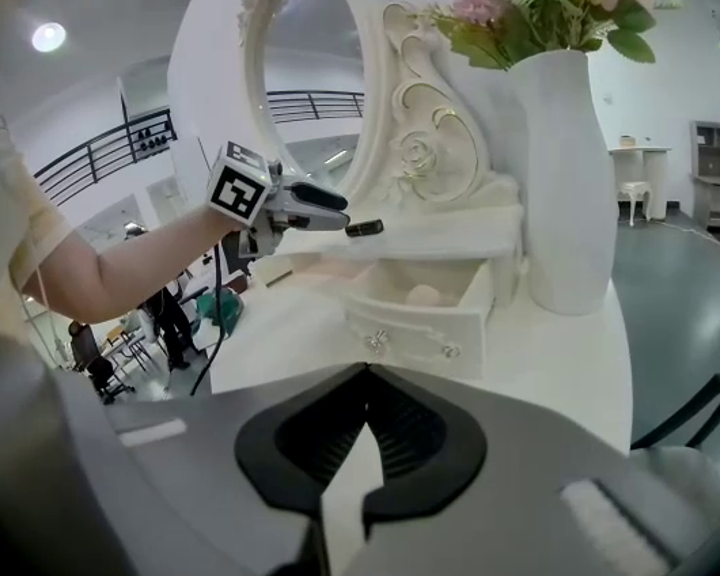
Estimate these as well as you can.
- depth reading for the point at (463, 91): 18.8 centimetres
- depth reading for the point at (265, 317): 42.2 centimetres
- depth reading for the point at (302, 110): 323.9 centimetres
